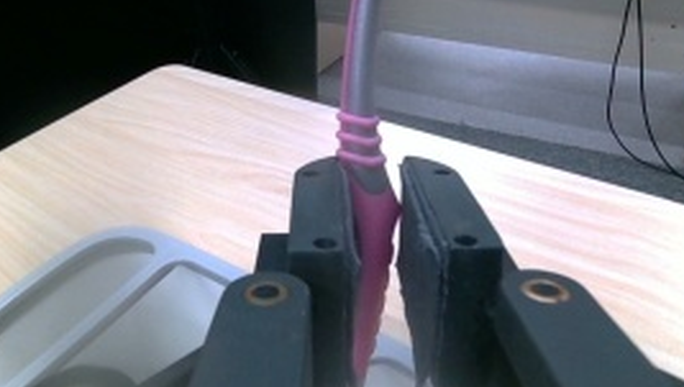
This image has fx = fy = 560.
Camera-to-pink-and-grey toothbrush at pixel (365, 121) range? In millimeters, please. around 94 mm
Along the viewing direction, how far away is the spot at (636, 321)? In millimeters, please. around 287 mm
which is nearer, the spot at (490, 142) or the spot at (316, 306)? the spot at (316, 306)
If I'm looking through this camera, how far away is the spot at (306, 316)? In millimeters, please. around 67 mm
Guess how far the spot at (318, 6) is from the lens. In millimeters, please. around 1671 mm
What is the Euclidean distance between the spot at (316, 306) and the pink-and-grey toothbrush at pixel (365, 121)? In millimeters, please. around 33 mm
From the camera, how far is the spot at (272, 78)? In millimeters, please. around 1535 mm
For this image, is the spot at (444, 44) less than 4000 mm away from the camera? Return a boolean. true
